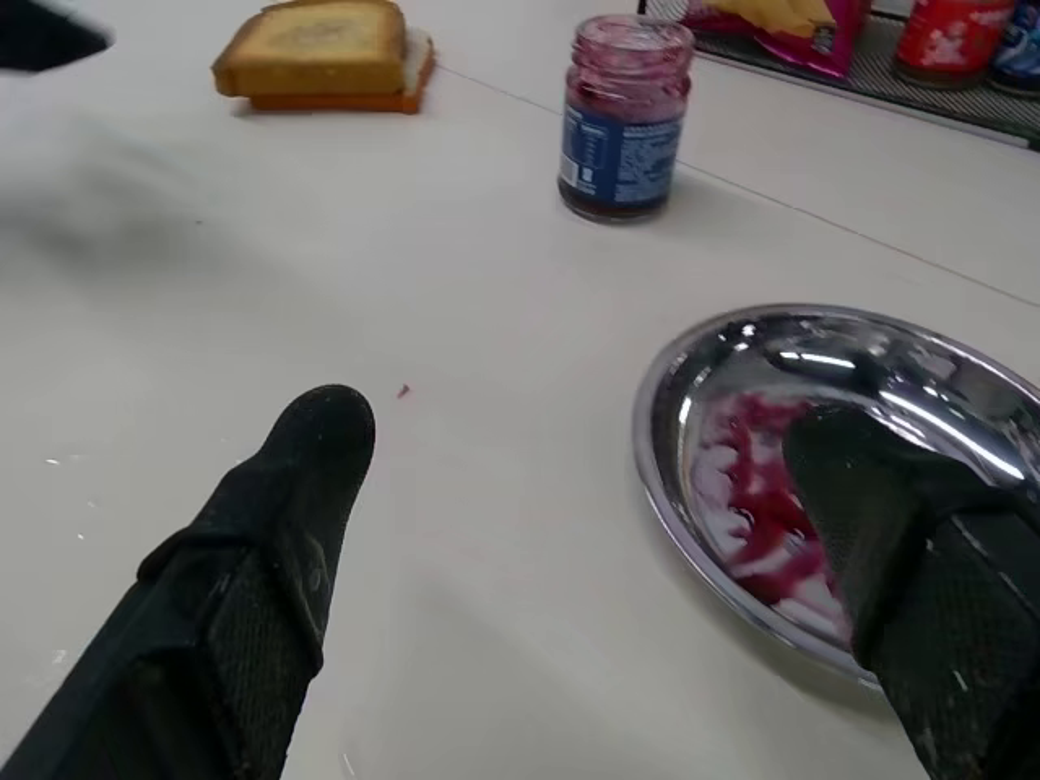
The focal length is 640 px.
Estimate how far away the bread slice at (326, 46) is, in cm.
40.0
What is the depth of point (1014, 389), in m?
0.207
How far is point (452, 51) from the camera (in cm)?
49.1
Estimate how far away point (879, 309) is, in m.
0.275
